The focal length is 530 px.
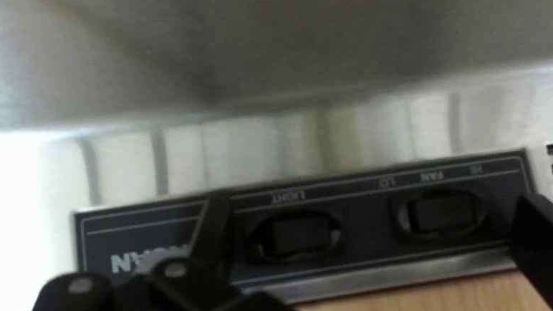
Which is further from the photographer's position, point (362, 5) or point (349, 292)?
point (349, 292)

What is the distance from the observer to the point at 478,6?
147mm

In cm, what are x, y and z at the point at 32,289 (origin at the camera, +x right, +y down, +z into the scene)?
(-7.5, 4.1, 16.0)

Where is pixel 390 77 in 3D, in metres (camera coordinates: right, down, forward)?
(0.037, -0.025, 0.170)

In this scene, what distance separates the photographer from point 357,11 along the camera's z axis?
5.58 inches

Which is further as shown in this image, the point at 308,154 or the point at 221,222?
the point at 308,154

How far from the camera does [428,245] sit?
0.165 m

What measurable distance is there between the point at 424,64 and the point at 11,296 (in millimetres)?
147

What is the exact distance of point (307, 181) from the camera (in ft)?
0.550

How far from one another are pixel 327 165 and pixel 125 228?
0.218 feet

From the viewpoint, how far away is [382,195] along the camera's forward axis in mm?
167

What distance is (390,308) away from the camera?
16.3cm

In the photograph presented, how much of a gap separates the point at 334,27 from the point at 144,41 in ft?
0.169

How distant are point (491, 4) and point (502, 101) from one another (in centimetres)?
3.9

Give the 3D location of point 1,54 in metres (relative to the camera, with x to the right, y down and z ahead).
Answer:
(-0.072, -0.026, 0.137)

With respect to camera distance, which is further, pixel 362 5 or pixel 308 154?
pixel 308 154

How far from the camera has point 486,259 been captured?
16.5 centimetres

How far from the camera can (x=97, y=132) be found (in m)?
0.168

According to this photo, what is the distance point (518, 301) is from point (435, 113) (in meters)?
0.065

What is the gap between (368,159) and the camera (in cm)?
16.9

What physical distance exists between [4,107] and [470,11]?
0.452ft
